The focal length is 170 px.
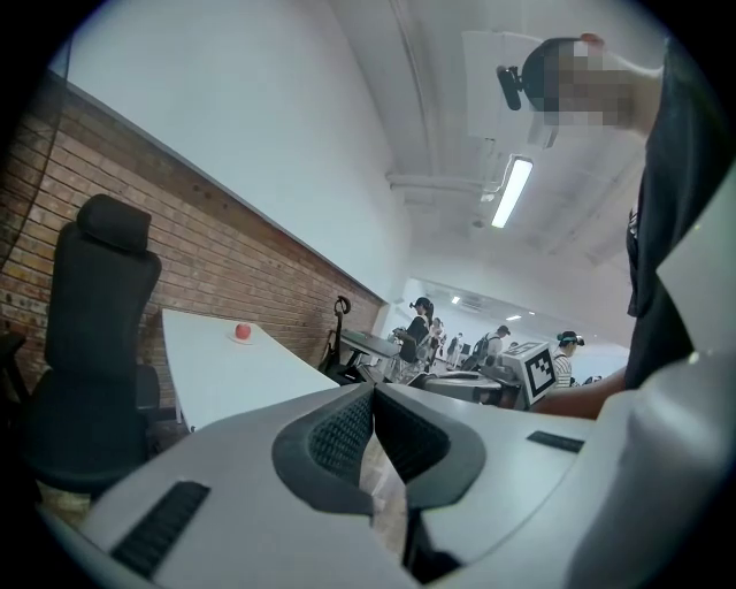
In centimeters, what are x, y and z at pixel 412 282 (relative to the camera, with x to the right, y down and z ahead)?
(90.6, -32.3, 387.0)

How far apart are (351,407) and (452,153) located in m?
2.701

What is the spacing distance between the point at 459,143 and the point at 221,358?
283.3 centimetres

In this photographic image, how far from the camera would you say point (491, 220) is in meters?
2.135

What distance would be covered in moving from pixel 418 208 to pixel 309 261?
2.345 metres

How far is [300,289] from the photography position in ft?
4.849

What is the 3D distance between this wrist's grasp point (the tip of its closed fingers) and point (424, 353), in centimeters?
221.4

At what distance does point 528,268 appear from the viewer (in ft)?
9.141

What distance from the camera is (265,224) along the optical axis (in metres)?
1.011

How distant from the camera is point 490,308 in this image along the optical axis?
14.063 feet

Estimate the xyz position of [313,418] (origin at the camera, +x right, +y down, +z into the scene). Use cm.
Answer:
(-2.7, 5.5, 6.7)

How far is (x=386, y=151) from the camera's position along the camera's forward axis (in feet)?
5.911

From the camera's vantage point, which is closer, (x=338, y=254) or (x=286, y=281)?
(x=286, y=281)

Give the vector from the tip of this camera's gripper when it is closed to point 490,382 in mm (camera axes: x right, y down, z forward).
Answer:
(165, 73, 101)

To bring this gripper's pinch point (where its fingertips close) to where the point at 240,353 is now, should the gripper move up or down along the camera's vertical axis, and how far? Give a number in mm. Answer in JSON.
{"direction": "down", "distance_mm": 199}

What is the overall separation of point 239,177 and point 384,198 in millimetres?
1819

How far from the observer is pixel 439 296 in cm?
481.9

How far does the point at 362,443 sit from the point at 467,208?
326.0cm

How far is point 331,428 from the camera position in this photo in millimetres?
69

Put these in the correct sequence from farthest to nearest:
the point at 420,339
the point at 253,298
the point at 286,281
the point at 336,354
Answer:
the point at 420,339
the point at 336,354
the point at 286,281
the point at 253,298

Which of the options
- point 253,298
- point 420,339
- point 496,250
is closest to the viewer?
point 253,298

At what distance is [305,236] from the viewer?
3.936 feet

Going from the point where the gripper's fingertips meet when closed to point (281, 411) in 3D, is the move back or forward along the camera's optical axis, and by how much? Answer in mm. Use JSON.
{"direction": "back", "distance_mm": 41}

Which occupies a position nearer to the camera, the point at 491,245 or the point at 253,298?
the point at 253,298

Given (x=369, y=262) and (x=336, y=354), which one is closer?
(x=336, y=354)

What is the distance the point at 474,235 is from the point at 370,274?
7.784ft

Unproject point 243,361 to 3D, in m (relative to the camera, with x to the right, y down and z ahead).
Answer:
(-0.529, 0.267, 0.592)
